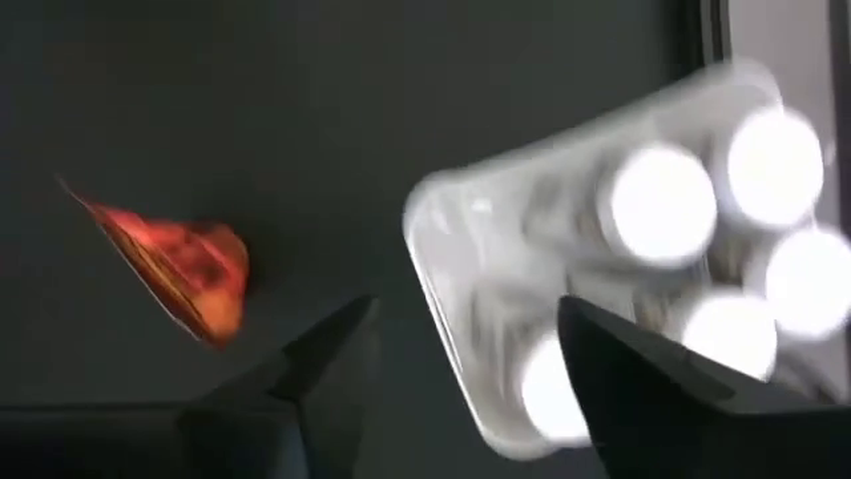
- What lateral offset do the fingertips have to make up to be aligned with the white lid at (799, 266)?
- Right by 15cm.
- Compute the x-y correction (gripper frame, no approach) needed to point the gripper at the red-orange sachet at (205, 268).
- Left by 11cm and down by 3cm.
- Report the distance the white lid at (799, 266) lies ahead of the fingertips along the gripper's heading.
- 7cm.
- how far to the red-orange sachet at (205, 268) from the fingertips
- 15cm.
